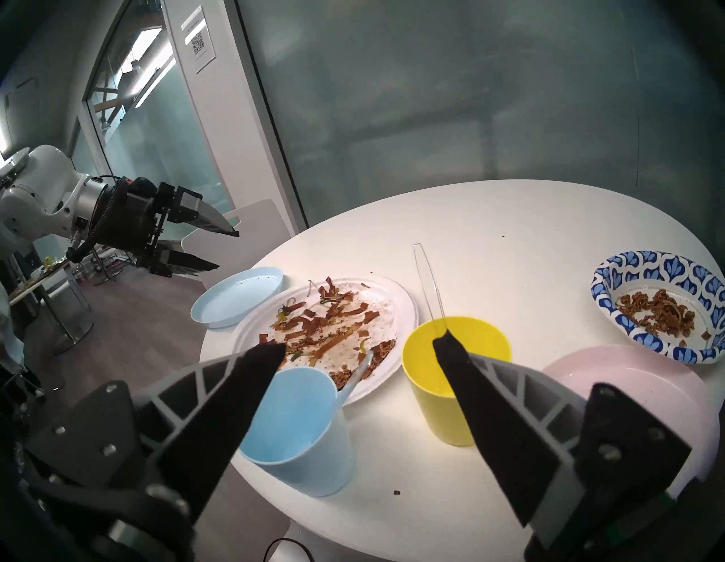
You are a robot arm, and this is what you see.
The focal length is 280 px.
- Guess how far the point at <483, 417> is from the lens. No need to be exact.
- 8cm
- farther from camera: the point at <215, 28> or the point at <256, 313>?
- the point at <215, 28>
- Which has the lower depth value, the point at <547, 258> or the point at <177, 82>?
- the point at <547, 258>
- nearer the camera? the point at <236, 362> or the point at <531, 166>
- the point at <236, 362>
